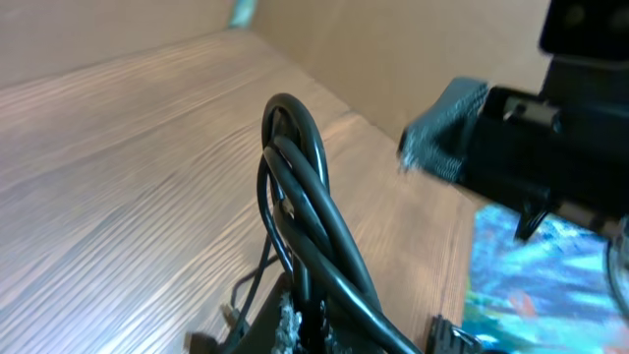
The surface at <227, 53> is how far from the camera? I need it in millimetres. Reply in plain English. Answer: 758 millimeters.
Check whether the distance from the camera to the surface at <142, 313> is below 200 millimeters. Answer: no
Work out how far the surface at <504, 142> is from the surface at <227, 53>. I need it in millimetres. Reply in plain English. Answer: Around 711 millimeters.
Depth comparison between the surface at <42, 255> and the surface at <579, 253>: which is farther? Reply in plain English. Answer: the surface at <579, 253>
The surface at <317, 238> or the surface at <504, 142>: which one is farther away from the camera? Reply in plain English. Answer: The surface at <504, 142> is further.
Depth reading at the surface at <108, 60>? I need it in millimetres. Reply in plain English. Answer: I'd estimate 579 millimeters.
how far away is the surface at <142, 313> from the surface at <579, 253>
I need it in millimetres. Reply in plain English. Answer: Looks like 947 millimeters.
